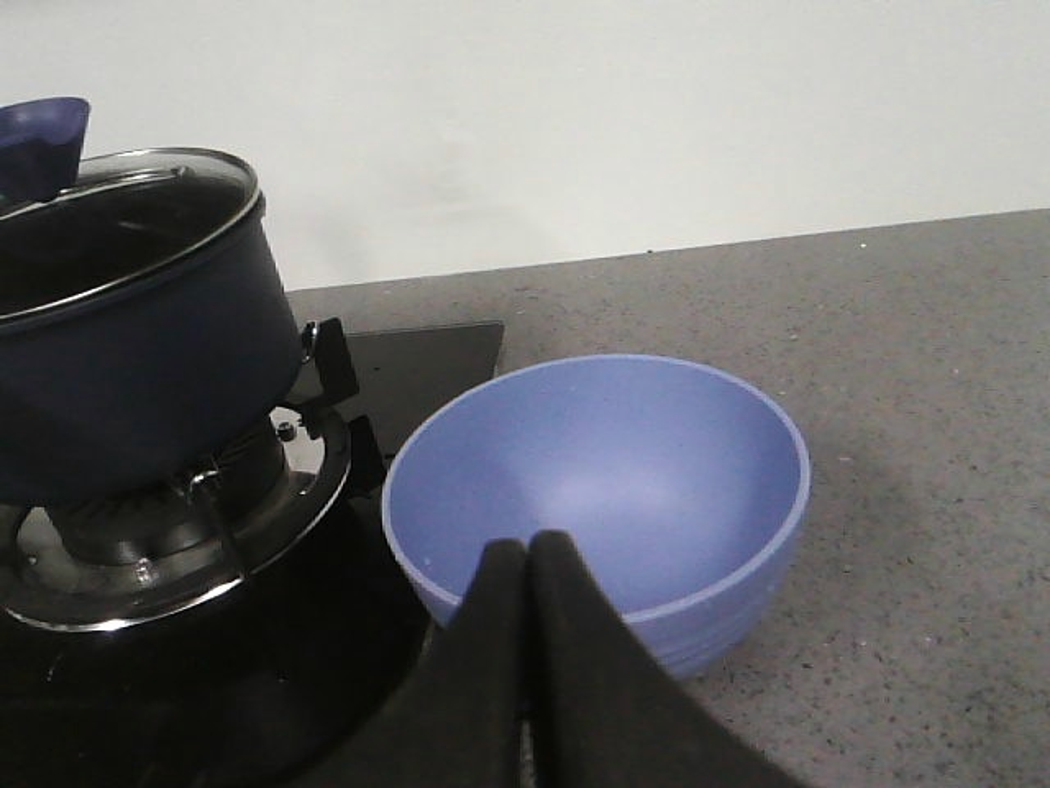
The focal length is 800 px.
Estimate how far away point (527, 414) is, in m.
0.349
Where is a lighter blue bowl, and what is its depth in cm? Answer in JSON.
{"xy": [673, 468], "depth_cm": 34.9}
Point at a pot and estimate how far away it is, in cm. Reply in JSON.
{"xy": [151, 343], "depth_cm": 31.1}
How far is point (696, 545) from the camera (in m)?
0.333
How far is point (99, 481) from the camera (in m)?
0.324
